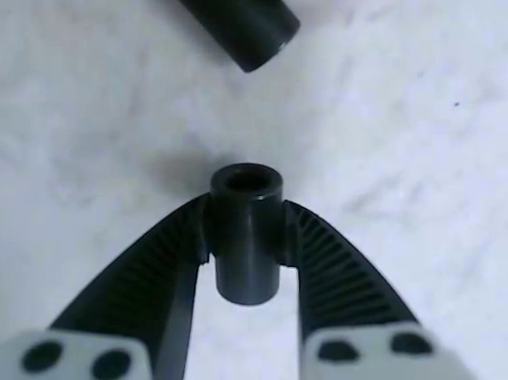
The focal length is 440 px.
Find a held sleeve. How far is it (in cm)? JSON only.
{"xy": [247, 235], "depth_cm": 10.7}
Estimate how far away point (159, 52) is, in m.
0.112
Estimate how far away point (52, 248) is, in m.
0.128
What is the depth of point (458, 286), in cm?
14.5
